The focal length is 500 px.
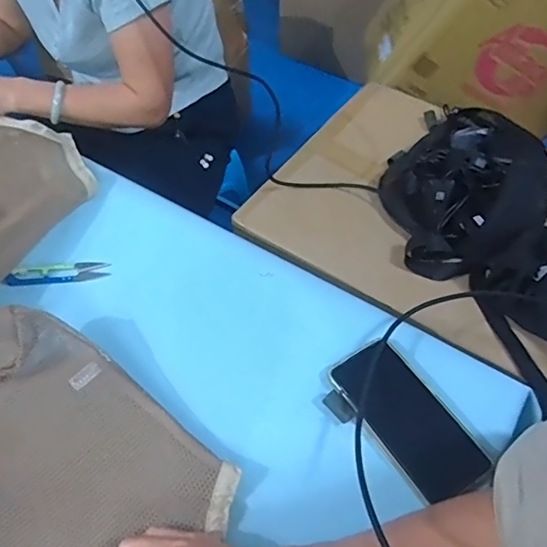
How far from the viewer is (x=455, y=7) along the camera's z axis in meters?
0.931

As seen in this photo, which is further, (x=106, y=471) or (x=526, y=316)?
(x=526, y=316)

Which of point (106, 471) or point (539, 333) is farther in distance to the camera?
point (539, 333)

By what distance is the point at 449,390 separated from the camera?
521 mm

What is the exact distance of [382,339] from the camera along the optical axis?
53.0 cm

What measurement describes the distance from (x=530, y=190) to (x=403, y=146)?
0.198 meters

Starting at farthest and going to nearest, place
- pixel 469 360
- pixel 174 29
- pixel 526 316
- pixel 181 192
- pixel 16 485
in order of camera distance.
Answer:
pixel 181 192 → pixel 174 29 → pixel 526 316 → pixel 469 360 → pixel 16 485

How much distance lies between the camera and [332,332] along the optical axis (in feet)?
1.854

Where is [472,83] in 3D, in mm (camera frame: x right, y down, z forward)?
(408, -390, 1041)

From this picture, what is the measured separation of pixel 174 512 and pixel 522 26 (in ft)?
3.298

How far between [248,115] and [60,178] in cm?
118.7

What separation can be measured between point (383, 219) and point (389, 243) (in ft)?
0.144

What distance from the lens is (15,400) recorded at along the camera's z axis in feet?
1.542

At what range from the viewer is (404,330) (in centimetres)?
56.6

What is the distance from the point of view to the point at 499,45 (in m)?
0.982

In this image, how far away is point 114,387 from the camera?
497 mm

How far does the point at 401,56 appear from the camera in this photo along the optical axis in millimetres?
1031

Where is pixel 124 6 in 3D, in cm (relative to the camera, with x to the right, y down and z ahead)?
(-21.6, -38.6, 73.0)

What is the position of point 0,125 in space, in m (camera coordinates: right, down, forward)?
(-0.419, -0.227, 0.769)

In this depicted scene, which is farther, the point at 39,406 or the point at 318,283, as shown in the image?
the point at 318,283

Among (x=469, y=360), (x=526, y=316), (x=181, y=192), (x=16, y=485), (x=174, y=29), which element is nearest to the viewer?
(x=16, y=485)

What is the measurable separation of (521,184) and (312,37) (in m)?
1.612

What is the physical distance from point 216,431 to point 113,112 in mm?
557
